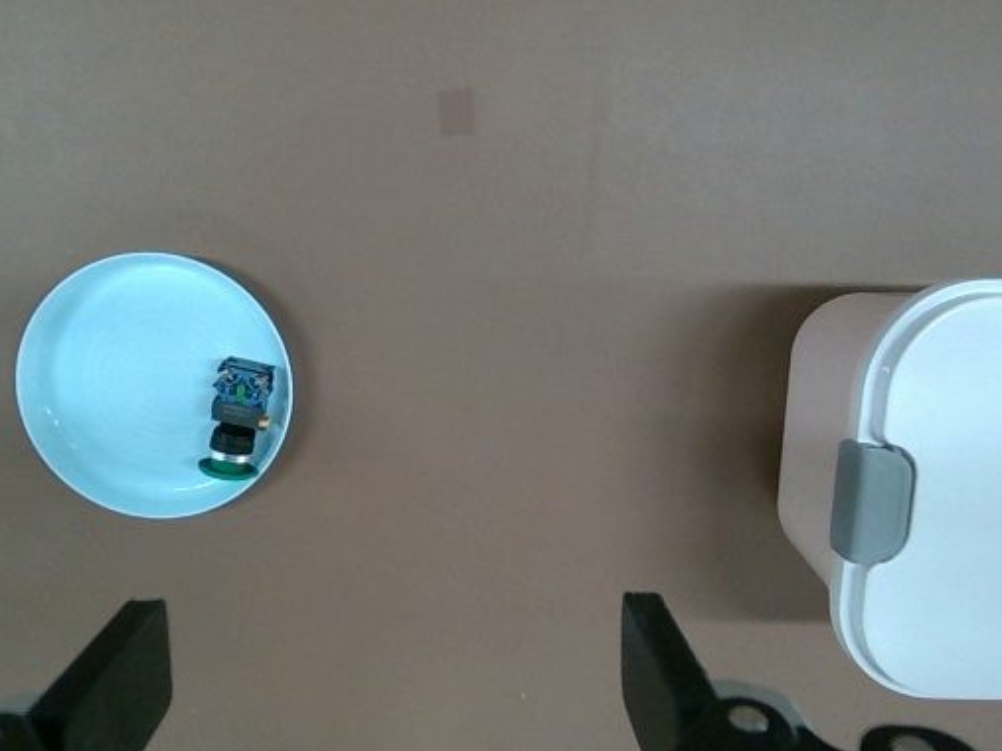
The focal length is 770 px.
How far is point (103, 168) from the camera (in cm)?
51.1
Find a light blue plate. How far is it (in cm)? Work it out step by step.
Location: (123, 344)
Opposite edges: (16, 385), (291, 385)
Apparent span = 291 − 16 = 275 px
Real span ≈ 18.4 cm
Depth = focal length × real span ÷ apparent span = 770 × 18.4 ÷ 275 = 51.5 cm
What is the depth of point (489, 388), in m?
0.543
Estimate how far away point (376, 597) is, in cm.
56.4
